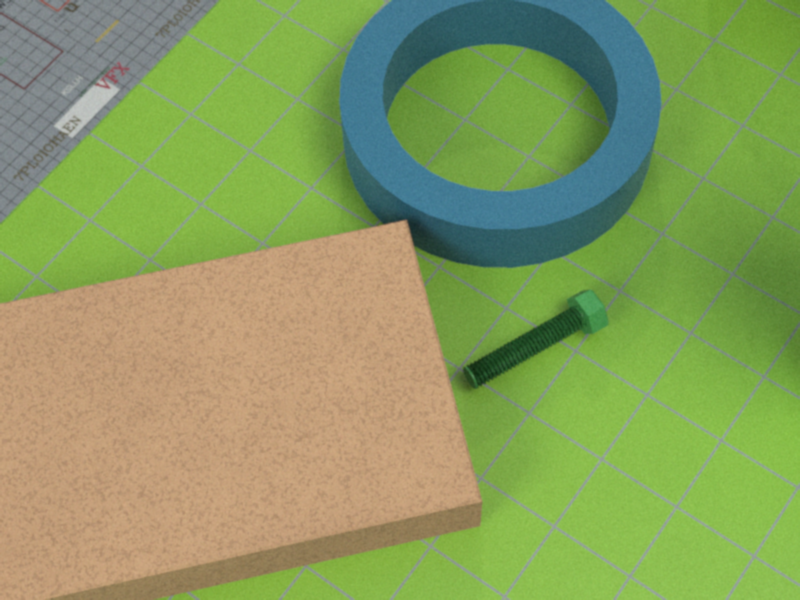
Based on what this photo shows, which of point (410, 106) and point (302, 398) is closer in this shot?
point (302, 398)

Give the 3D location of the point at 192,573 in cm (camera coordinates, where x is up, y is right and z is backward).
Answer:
(-7.6, -5.8, -41.5)

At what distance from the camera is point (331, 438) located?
0.43m

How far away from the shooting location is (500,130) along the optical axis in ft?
1.65

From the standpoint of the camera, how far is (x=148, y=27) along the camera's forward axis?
4.259ft

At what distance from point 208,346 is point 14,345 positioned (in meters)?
0.06

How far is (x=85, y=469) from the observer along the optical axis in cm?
42.3

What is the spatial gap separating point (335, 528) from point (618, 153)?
0.15 metres

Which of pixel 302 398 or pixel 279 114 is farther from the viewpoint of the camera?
pixel 279 114

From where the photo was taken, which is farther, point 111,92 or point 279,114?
point 111,92

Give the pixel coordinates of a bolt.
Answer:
[540, 338]

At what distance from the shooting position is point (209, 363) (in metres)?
0.44

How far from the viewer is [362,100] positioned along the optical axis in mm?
480

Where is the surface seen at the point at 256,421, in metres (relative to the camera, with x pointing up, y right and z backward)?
(-0.035, -0.041, -0.429)

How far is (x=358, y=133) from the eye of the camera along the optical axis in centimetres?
47.4

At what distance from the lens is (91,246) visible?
48.4 centimetres

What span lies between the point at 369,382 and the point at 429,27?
0.13m

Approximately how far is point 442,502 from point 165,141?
0.549ft
